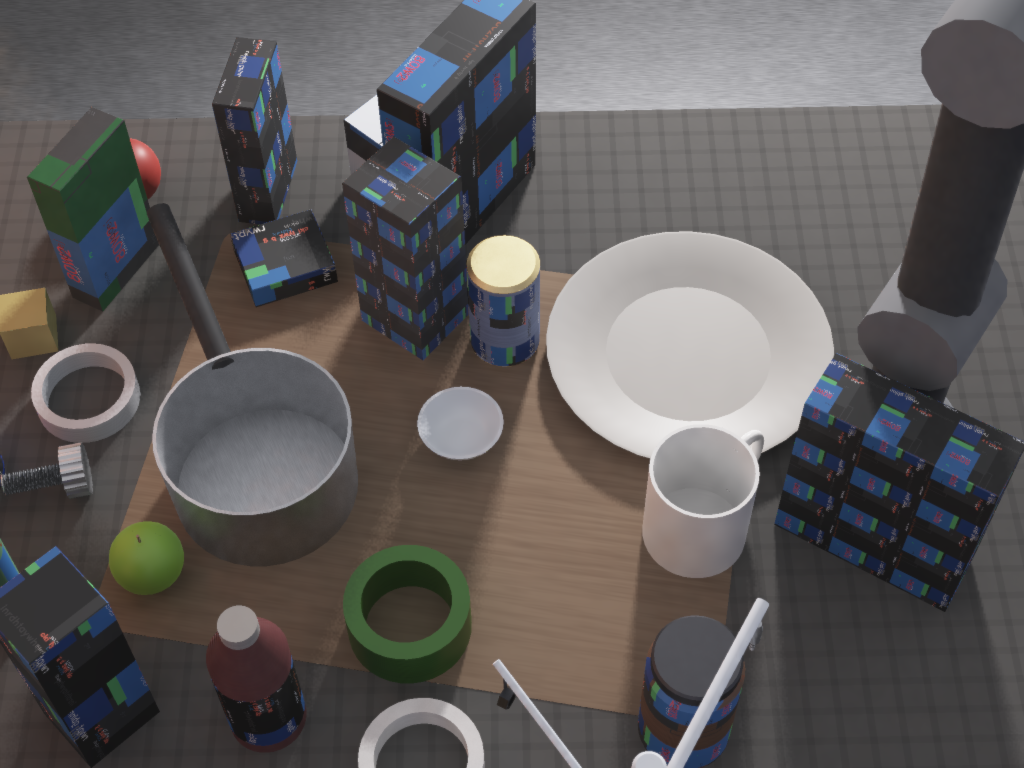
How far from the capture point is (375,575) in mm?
1383

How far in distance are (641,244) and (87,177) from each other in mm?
529

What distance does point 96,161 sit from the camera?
1482mm

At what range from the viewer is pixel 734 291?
1594 mm

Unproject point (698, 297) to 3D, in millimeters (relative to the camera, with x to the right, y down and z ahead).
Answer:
(181, -84, 1593)

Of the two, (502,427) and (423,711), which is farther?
(502,427)

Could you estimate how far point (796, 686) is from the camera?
137.0 centimetres

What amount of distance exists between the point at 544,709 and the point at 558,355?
0.346m

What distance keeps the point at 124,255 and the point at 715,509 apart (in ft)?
2.026

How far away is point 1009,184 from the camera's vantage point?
117.2 centimetres

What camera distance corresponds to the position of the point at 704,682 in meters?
1.221

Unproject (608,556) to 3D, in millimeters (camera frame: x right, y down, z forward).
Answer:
(85, 151, 1440)

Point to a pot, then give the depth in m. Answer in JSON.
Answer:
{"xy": [251, 438], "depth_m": 1.507}

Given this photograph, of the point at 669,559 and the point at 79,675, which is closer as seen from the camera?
the point at 79,675

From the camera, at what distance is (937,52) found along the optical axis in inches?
42.41

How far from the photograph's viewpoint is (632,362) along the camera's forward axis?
155.1 cm

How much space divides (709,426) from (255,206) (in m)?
0.531
